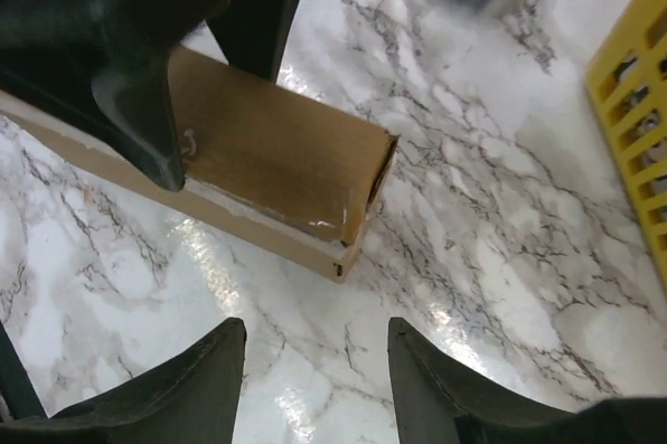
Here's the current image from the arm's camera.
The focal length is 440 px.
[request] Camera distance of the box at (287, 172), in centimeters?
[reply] 16.5
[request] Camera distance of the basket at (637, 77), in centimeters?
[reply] 20.0
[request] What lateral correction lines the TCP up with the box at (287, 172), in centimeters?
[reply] 1.1 to the left
